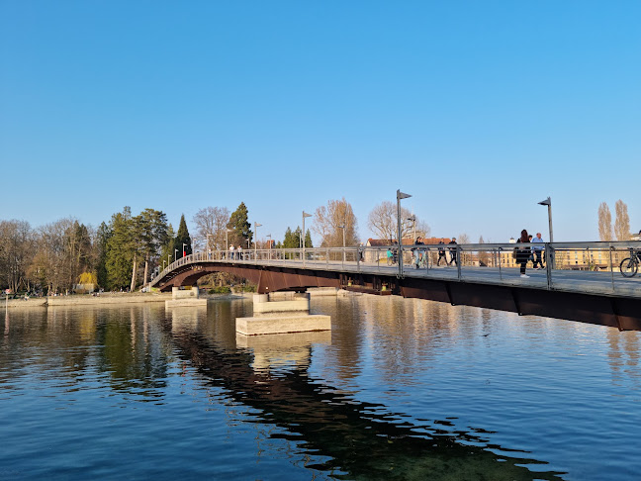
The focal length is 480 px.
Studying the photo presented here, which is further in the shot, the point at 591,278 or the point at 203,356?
the point at 203,356

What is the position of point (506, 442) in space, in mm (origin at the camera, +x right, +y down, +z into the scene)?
(6019, 6530, 15531)

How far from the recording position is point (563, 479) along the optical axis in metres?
12.7

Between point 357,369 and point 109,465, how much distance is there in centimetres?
1643

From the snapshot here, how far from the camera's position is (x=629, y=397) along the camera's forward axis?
20.4 metres

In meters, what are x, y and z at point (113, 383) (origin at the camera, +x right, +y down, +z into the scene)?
(-11.19, 7.72, 25.98)

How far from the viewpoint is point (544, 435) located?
16031mm

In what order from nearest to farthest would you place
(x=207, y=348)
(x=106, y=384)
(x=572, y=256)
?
1. (x=572, y=256)
2. (x=106, y=384)
3. (x=207, y=348)

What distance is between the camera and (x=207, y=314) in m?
71.1

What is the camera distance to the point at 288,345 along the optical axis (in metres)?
38.4

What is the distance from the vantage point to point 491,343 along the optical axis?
35812 millimetres

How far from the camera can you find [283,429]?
715 inches

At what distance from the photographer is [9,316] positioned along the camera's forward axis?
72688 mm

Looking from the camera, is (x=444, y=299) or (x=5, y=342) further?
(x=5, y=342)

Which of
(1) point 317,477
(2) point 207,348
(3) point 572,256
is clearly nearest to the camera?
(1) point 317,477

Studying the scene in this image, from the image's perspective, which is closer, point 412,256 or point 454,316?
point 412,256

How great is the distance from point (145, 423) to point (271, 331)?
2694 centimetres

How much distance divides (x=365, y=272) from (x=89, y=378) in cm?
1668

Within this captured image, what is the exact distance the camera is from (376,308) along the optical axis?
242 ft

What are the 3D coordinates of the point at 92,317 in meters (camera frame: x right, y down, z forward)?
(-32.28, 10.85, 68.12)

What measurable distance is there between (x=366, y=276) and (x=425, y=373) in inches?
244

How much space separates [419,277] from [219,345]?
23.2 metres

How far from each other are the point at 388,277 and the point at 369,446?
1066cm
